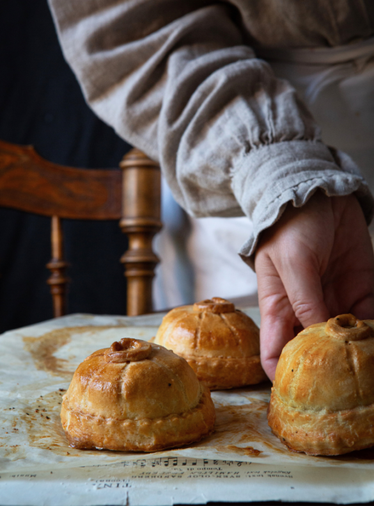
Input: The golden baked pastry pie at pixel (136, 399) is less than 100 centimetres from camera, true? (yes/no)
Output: yes
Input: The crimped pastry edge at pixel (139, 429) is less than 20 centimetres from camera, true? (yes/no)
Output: no
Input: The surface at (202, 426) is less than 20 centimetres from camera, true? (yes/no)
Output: no
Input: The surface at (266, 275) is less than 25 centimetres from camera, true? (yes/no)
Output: no
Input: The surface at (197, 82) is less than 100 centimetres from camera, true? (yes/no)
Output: yes
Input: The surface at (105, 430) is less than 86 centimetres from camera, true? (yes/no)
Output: yes
